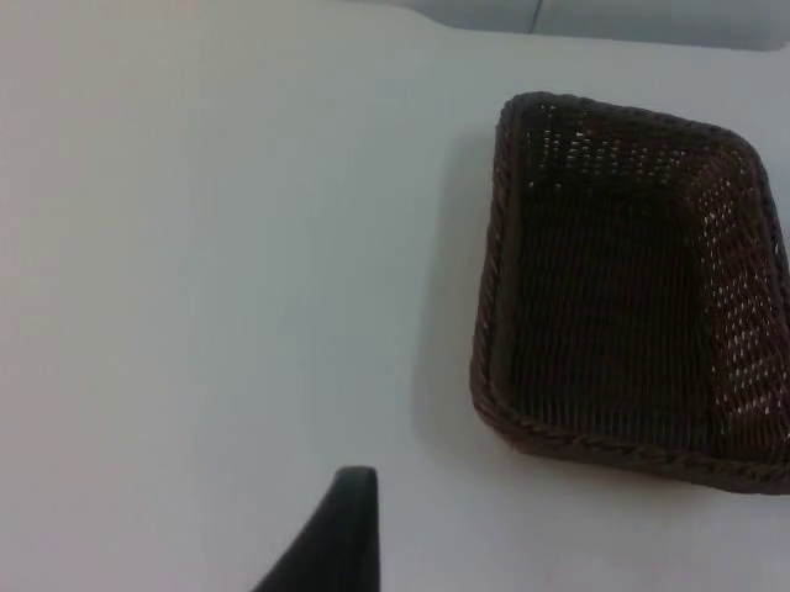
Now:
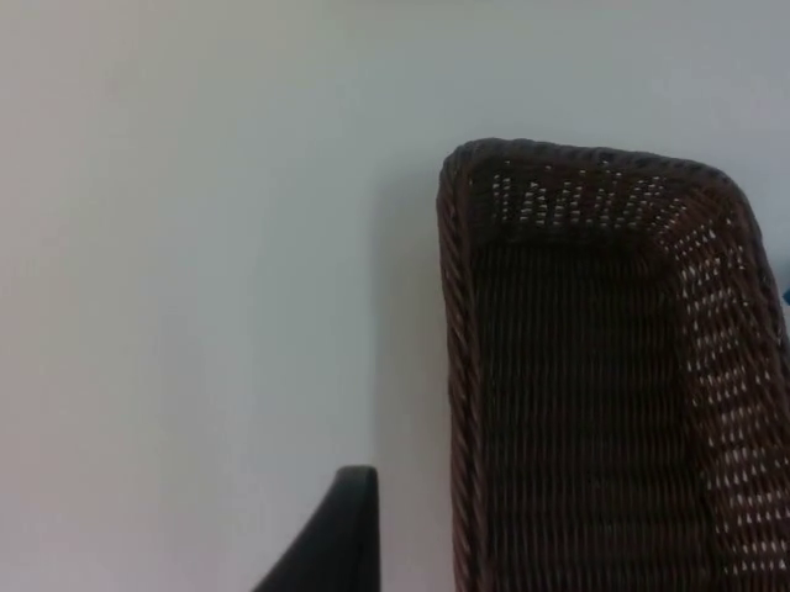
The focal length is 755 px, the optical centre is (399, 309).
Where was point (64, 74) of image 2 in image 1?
[232, 45]
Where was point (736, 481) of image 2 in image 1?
[735, 364]
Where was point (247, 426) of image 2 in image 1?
[327, 273]
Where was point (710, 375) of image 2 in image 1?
[721, 291]
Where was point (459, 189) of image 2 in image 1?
[514, 117]
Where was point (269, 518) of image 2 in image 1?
[335, 334]
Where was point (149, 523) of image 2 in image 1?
[244, 319]
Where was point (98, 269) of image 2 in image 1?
[234, 160]
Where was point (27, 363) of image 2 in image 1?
[174, 207]
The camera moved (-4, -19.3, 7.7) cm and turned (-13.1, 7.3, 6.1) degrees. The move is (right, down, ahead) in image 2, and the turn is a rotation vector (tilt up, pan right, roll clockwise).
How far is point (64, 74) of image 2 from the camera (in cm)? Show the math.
In image 1: (232, 45)
Lens distortion: small
Without the rotation = (232, 45) rotated by (13.1, -7.3, -6.1) degrees = (59, -157)
Shift in y = -157 - 74 = -231 px
Pixels from centre = -157 - 309 = -466 px
Depth = (focal length * move down - pixels from centre * move ahead) / shift = (755 * (-19.3) - (-466) * 7.7) / (-231) = (-14571.5 - (-3588.2)) / (-231) = -10983.3 / (-231) = 47.5 cm
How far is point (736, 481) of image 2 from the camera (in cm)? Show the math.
In image 1: (735, 364)
Lens distortion: small
Without the rotation = (735, 364) rotated by (13.1, -7.3, -6.1) degrees = (624, 162)
Shift in y = 162 - 481 = -319 px
Pixels from centre = 162 - 309 = -147 px
Depth = (focal length * move down - pixels from centre * move ahead) / shift = (755 * (-19.3) - (-147) * 7.7) / (-319) = (-14571.5 - (-1131.9)) / (-319) = -13439.6 / (-319) = 42.1 cm
